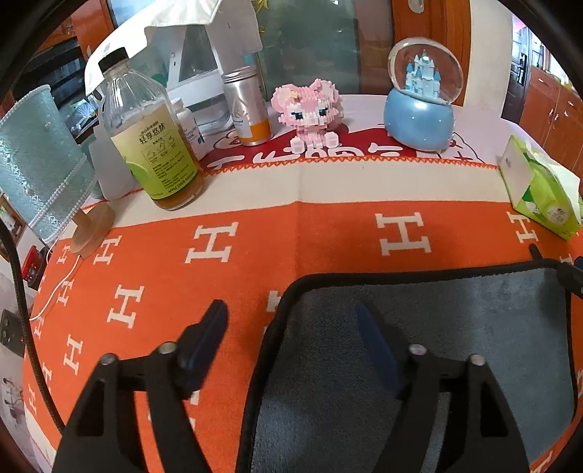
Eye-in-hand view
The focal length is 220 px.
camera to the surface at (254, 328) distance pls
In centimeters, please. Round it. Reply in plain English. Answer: The depth of the surface at (254, 328) is 15 cm.
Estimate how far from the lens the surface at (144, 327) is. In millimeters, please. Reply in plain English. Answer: The surface at (144, 327) appears at a camera distance of 160 mm.
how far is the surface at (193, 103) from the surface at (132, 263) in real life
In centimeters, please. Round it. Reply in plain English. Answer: distance from the surface at (132, 263) to the surface at (193, 103) is roughly 26 cm
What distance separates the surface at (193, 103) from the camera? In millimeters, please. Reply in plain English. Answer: Relative to the camera, the surface at (193, 103) sits at a depth of 278 mm.
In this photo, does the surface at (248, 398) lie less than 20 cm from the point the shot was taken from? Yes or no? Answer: yes
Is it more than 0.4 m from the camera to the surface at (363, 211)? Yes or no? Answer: no
